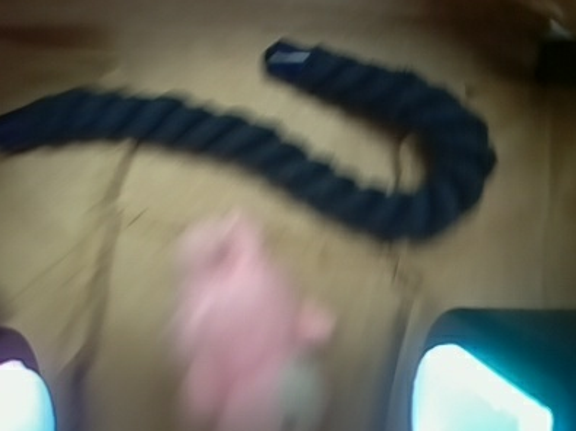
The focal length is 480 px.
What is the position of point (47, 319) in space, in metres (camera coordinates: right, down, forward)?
(-0.081, 0.036, 0.155)

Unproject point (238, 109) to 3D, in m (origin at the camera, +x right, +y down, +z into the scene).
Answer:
(-0.017, -0.037, 0.170)

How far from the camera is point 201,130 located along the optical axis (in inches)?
6.02

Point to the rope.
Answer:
[331,190]

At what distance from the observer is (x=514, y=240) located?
0.585 feet

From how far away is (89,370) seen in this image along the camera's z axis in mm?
157

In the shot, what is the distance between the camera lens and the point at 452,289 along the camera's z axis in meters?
0.175

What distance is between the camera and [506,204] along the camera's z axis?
0.583ft

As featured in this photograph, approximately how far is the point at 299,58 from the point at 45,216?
0.103 m

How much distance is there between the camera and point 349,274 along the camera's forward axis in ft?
0.567

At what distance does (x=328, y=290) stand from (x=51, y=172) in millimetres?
106

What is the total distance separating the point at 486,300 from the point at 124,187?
0.431 ft

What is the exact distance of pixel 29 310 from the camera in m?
0.155

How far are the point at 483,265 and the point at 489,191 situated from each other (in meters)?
0.026

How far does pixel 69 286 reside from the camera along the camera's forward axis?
157mm

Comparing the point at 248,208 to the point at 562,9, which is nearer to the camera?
the point at 562,9
